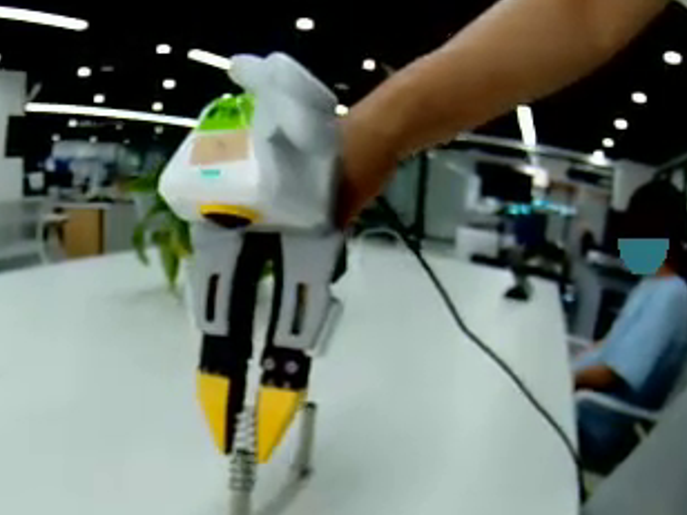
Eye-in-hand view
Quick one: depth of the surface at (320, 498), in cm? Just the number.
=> 30.2
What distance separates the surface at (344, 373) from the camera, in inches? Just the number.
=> 21.6
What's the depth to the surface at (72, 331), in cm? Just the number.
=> 58.4
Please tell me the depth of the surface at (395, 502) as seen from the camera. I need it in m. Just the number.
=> 0.308
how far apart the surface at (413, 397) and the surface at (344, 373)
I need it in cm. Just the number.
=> 9.2
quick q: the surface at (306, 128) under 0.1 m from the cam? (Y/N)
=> N
